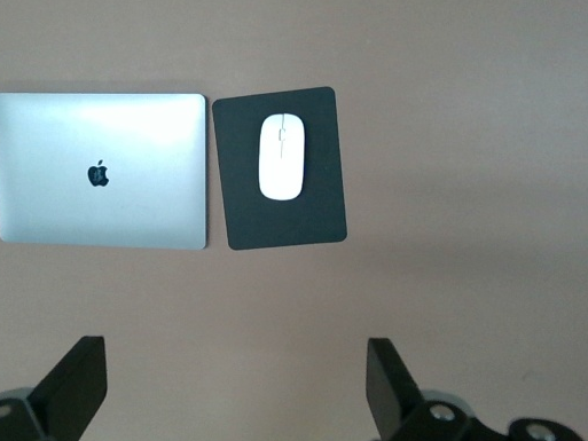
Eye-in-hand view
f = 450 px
In gripper-forward terms, how far away is the white mouse @ column 281, row 133 from the tips? A rough figure will do.
421 millimeters.

The white mouse @ column 281, row 133 is the target. How far do I shift sideways and vertically to align? A rough figure will do.
Right: 32 millimeters / up: 102 millimeters.

